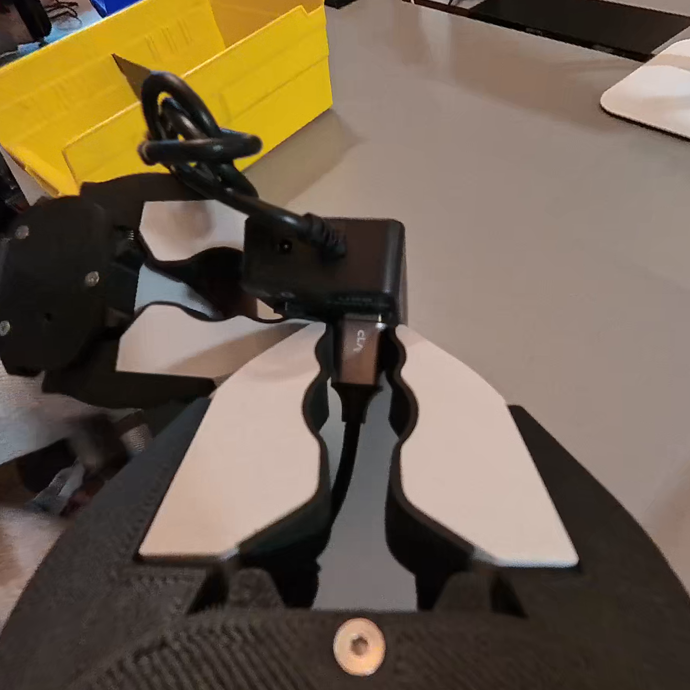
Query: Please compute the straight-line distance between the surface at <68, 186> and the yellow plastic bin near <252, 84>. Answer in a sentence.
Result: My estimate is 19.1cm.
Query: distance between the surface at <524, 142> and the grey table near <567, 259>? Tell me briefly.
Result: Somewhere around 15.4cm.
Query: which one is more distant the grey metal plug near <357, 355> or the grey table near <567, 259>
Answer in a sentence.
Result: The grey table is further away.
